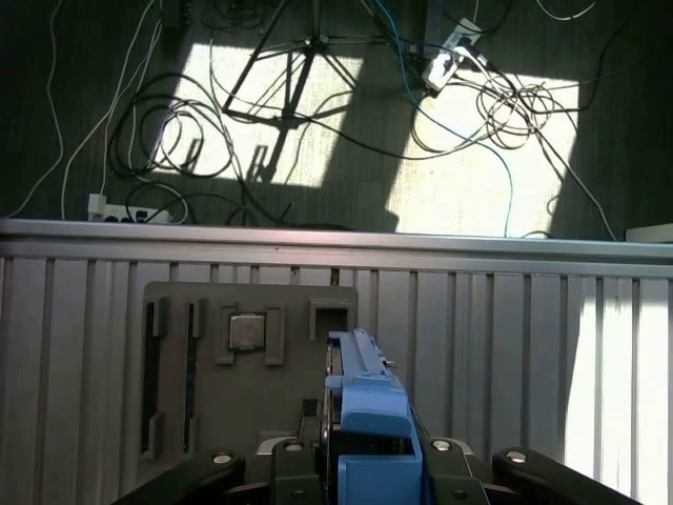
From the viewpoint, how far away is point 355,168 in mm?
1282

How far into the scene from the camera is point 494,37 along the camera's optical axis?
4.306 ft

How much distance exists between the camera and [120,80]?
49.35 inches

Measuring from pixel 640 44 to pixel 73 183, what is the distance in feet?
6.051

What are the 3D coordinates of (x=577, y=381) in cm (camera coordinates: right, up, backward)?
(25.1, -12.8, -42.9)

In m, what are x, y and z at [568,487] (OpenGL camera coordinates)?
(0.054, -0.053, -0.095)

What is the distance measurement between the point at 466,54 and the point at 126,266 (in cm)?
125.1

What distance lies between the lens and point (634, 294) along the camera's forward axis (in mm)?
435

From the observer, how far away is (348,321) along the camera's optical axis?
0.396 m

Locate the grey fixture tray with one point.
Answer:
[209,409]

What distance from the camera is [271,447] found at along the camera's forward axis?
0.113 m

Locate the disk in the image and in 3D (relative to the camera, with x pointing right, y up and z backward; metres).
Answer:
(363, 405), at (0.007, -0.040, -0.112)

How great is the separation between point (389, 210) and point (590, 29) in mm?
889

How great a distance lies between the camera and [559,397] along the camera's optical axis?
427 millimetres

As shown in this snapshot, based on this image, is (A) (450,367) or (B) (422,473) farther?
(A) (450,367)

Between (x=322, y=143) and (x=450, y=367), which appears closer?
(x=450, y=367)

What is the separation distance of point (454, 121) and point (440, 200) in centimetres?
25.5

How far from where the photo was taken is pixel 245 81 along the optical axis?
1269mm

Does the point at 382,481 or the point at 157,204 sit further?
the point at 157,204
